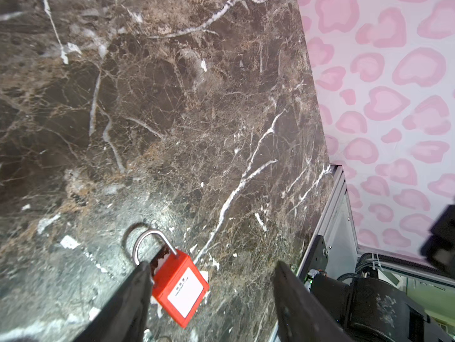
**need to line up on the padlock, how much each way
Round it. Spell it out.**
two centimetres left, then nine centimetres down

